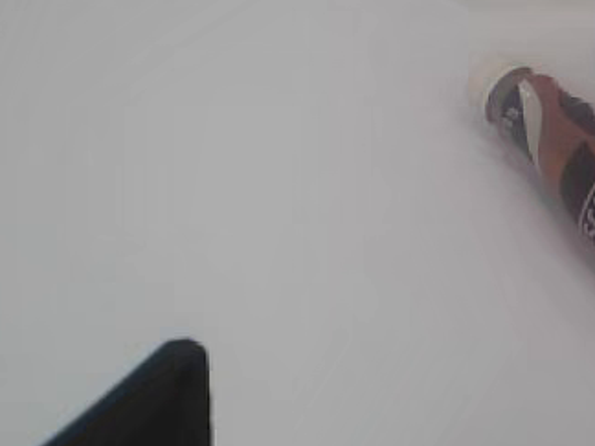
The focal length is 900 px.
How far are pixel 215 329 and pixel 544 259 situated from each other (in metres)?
0.149

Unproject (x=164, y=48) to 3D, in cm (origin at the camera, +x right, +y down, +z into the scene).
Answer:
(-7.3, -9.7, 50.7)

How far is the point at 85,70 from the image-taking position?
50.4cm

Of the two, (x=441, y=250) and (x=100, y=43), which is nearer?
(x=441, y=250)

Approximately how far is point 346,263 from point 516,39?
16.9 cm

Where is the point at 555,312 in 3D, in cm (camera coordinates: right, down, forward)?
(11.2, 3.9, 38.5)

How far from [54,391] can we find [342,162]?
6.44 inches

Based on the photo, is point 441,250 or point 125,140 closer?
point 441,250

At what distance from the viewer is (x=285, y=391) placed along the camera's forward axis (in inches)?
15.02

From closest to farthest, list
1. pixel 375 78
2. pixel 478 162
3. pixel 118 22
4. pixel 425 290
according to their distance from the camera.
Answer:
pixel 425 290 < pixel 478 162 < pixel 375 78 < pixel 118 22

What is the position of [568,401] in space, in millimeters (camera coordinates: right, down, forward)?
(110, 73, 363)

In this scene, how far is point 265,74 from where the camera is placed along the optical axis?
0.487 m

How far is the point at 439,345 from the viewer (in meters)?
0.384

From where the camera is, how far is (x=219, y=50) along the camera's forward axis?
19.73 inches

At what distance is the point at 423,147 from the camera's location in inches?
17.54

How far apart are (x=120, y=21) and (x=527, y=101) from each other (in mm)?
245

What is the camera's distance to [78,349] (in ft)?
1.334

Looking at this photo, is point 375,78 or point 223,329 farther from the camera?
point 375,78

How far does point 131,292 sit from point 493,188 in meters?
0.173

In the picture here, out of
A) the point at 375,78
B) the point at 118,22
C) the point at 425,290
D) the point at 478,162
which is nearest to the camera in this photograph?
the point at 425,290

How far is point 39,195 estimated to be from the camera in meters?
0.458

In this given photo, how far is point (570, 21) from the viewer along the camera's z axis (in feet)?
1.593
